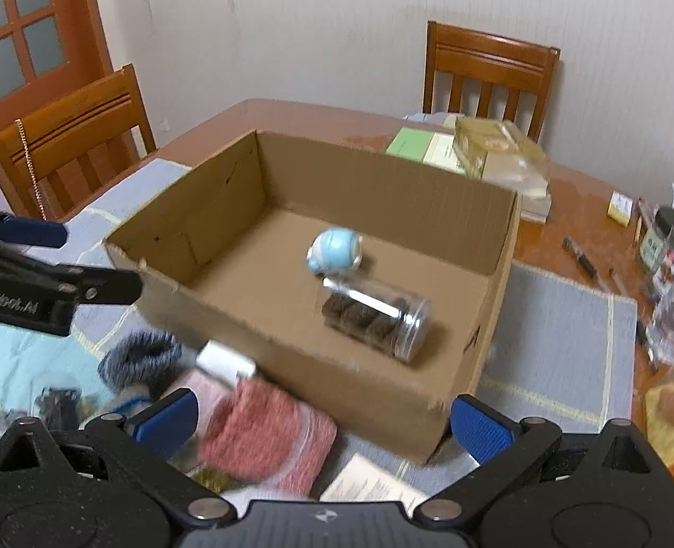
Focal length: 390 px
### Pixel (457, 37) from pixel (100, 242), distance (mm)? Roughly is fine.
1041

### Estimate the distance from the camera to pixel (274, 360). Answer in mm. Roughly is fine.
231

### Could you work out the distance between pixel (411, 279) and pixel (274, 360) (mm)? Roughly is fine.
199

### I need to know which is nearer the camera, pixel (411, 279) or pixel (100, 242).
pixel (411, 279)

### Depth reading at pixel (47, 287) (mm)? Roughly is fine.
122

